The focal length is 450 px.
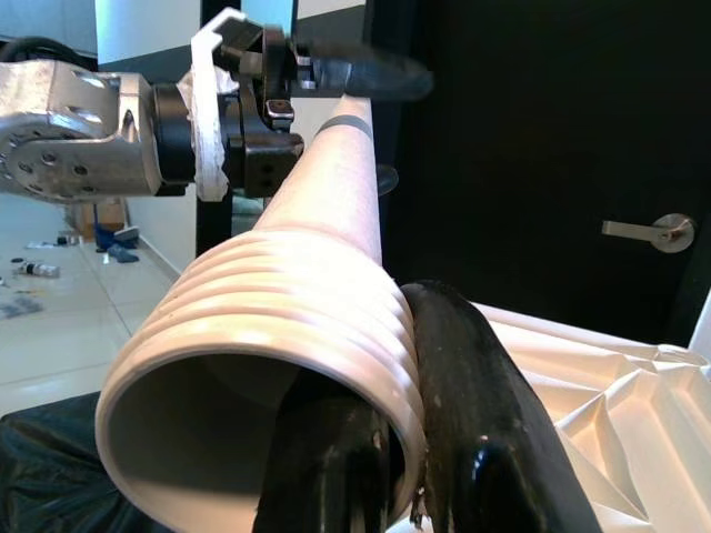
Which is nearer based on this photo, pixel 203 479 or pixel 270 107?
pixel 203 479

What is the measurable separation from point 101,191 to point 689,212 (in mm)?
766

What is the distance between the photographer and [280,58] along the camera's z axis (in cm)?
19.2

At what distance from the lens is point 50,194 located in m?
0.21

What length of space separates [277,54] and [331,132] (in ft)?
0.15

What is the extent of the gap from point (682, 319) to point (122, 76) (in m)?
0.74

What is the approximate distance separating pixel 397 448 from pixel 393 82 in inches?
6.84

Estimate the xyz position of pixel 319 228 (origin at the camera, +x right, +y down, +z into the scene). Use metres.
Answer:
(-0.007, -0.006, 0.092)

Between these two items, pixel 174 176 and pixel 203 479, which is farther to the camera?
pixel 174 176

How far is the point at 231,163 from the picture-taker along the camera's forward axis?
0.21m

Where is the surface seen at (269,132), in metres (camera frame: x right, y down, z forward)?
(-0.039, -0.058, 0.207)

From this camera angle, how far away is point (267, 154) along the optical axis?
208 mm

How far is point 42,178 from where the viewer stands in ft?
0.66

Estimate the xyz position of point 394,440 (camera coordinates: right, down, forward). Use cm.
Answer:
(0.5, 2.4, 6.0)

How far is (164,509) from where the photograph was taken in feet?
0.23

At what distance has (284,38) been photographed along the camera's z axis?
18.9 centimetres

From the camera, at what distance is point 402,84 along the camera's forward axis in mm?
201

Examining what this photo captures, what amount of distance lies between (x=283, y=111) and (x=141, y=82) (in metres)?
0.07

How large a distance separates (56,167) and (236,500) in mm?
185

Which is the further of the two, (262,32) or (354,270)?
(262,32)

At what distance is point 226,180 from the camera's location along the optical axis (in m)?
0.22
